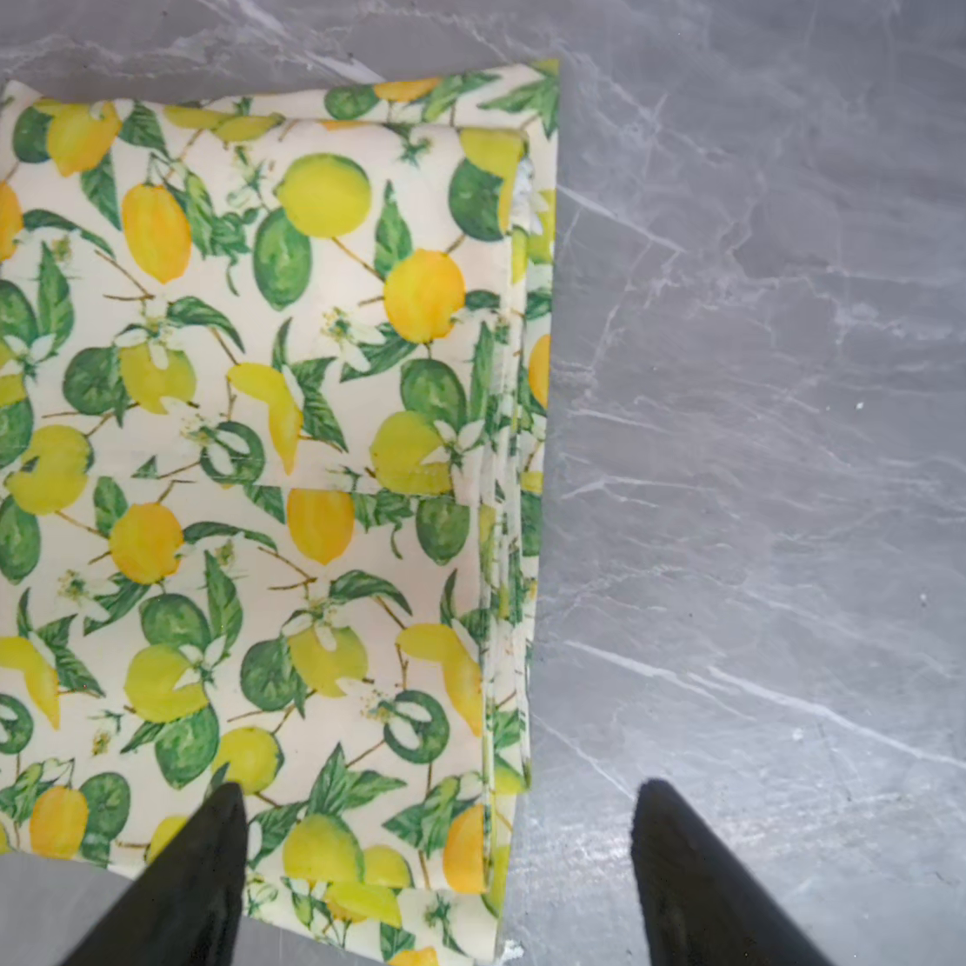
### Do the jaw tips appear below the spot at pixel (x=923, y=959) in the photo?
No.

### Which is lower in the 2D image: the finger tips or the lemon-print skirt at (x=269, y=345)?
In the 2D image, the finger tips appear lower than the lemon-print skirt at (x=269, y=345).

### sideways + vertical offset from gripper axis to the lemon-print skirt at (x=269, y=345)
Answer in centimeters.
It's 5.2 centimeters left and 4.5 centimeters up.

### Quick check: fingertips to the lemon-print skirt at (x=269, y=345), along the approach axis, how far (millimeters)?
107 millimeters more.

